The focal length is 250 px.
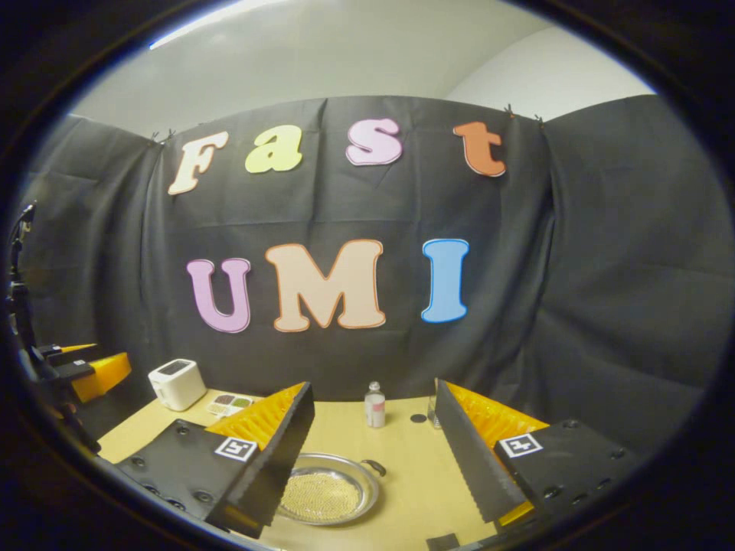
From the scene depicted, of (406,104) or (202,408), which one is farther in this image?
(406,104)

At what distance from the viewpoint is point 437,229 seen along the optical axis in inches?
31.33

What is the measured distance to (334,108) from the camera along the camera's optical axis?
2.564 feet

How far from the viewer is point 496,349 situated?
818mm

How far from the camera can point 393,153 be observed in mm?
798

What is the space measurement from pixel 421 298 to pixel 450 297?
0.340 ft

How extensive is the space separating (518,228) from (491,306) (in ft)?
1.13

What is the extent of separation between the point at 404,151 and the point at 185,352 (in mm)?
1249

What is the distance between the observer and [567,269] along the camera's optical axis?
2.136 feet

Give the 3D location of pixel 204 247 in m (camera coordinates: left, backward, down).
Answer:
(0.609, -0.766, -0.121)

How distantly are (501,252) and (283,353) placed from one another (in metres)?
0.88

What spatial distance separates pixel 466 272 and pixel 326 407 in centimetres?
74.9

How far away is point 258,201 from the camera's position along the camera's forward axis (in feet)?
2.52

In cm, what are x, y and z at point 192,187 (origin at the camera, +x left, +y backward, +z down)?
(73.0, -77.0, -41.8)

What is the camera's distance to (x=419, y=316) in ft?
2.66

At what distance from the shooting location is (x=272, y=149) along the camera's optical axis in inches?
30.32

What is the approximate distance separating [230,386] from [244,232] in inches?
27.01

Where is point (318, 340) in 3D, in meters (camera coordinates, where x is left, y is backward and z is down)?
(0.166, -0.795, 0.251)

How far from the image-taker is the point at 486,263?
0.81m

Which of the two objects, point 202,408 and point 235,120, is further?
point 235,120
